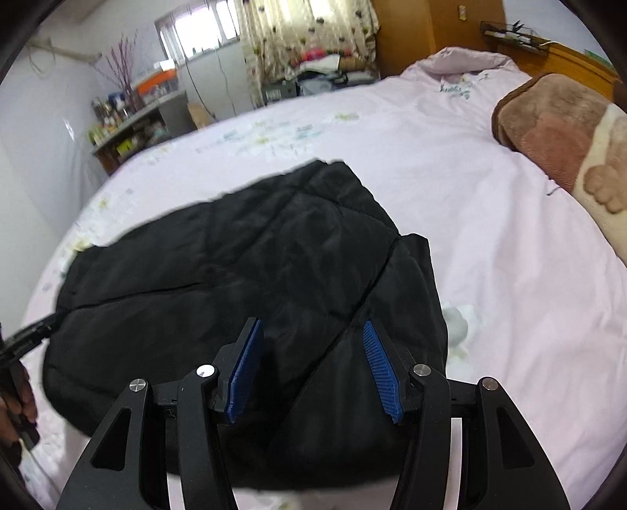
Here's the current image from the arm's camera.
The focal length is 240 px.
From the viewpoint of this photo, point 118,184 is 64cm away.
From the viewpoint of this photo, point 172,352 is 12cm away.
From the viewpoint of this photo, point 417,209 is 27cm away.
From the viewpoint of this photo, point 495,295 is 18cm away.
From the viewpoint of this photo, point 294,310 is 13cm away.
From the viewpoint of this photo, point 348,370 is 11cm away.
